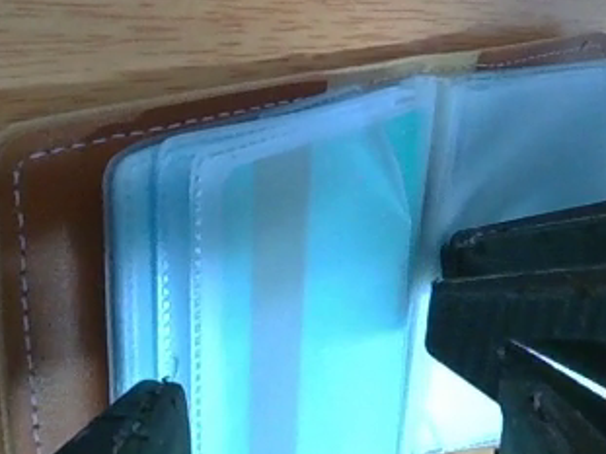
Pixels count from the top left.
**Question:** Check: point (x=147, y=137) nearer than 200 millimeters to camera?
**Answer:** yes

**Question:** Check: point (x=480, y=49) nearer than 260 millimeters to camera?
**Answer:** yes

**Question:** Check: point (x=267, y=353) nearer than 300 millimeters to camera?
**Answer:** yes

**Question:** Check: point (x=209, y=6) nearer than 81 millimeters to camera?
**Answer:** no

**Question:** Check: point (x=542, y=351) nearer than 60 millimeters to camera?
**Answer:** no

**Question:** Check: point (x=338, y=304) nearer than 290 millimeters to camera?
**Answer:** yes

